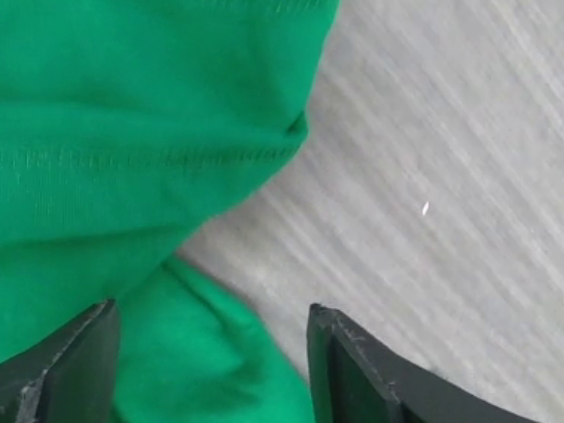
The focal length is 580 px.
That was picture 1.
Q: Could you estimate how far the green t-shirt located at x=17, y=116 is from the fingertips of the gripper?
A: 67 mm
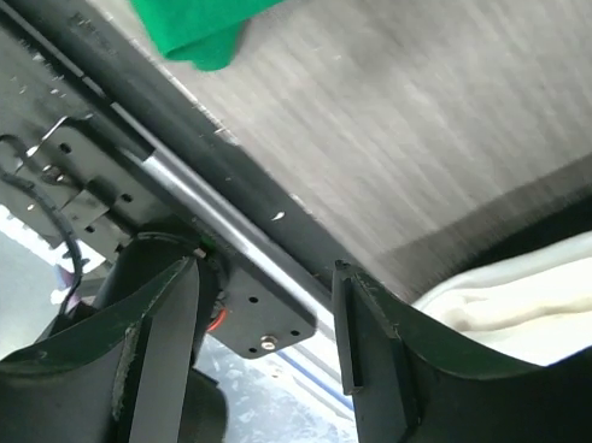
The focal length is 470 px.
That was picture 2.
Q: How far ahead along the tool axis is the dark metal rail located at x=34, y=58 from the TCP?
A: 118 mm
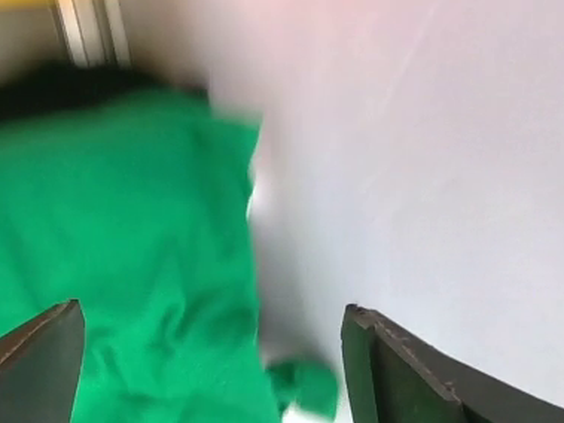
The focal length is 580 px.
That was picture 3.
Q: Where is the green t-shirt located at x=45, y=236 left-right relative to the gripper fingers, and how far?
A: Left: 71 mm
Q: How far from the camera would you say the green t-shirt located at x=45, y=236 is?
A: 239 mm
